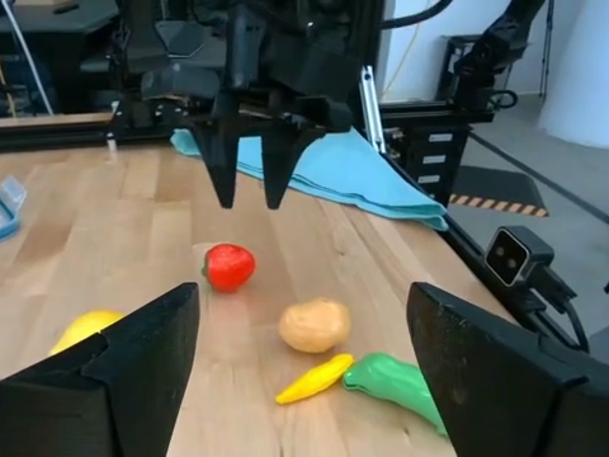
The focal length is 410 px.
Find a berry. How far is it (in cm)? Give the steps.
Position in the image: (227, 268)
Edge pixels: (204, 267), (255, 267)
Apparent span = 255 - 204 = 51 px
Actual span ≈ 4.6 cm
Distance from the camera = focal length · actual span / apparent span = 410 · 4.6 / 51 = 37.0 cm
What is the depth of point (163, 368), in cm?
8.1
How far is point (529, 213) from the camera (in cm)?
217.2
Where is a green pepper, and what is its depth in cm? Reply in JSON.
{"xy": [401, 386], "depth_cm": 28.0}
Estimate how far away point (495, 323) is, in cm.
8.0
